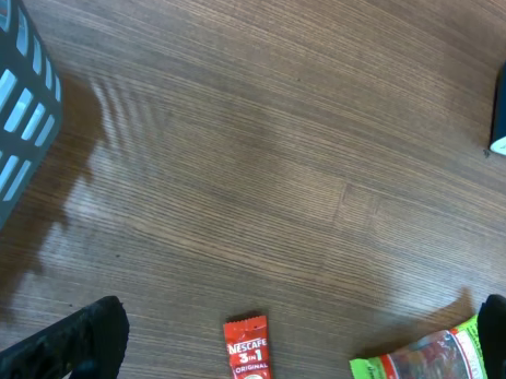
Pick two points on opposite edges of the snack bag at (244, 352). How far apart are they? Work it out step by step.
Actual span ~ 3.0 cm
Endpoints: (230, 354), (268, 350)
Span in pixels = sqrt((268 - 230)**2 + (354 - 350)**2) = 38 px
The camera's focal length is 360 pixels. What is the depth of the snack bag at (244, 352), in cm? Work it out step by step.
Distance = focal length * actual span / span in pixels = 360 * 3.0 / 38 = 28.4 cm
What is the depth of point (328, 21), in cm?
34.4
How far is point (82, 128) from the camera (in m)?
0.270
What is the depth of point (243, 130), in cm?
30.7
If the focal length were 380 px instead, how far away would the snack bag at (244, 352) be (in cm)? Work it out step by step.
Distance = focal length * actual span / span in pixels = 380 * 3.0 / 38 = 30.0 cm
